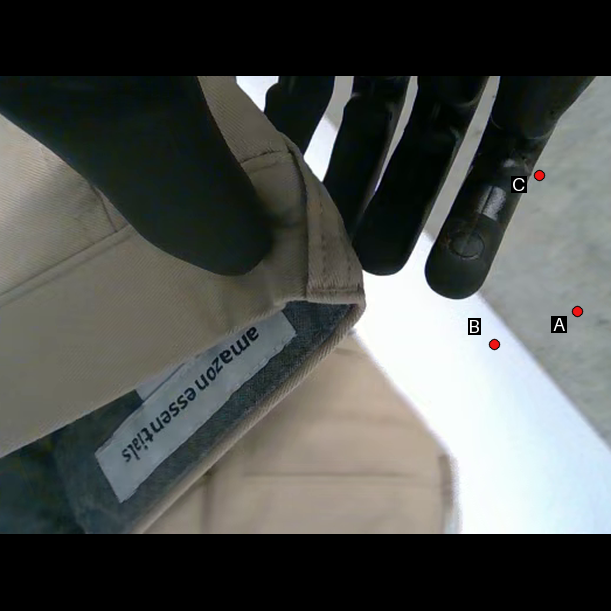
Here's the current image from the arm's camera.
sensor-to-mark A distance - 0.637m
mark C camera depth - 0.617m
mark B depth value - 0.628m
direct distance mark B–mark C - 0.240m
